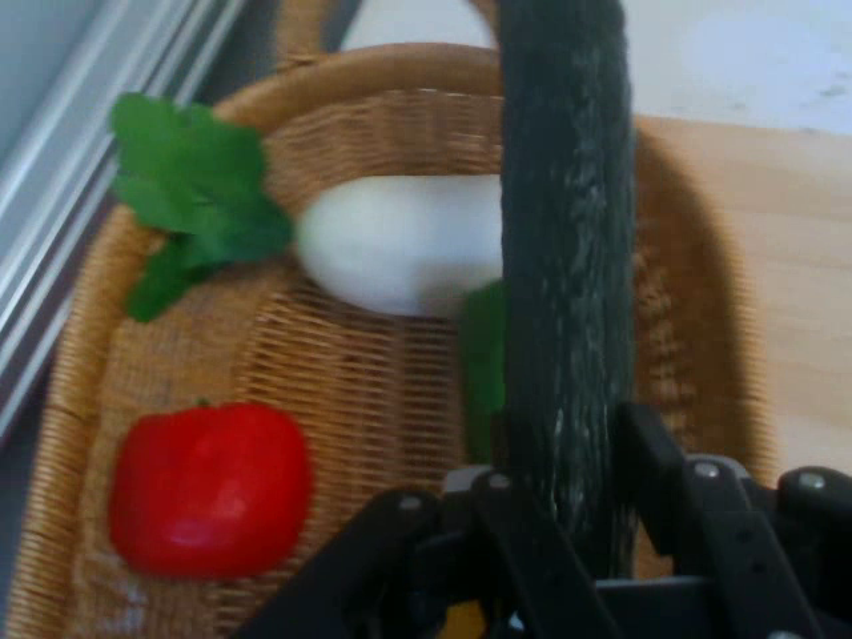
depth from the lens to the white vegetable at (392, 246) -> about 12.4 inches
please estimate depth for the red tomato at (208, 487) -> about 11.0 inches
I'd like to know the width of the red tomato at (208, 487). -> about 2.8 inches
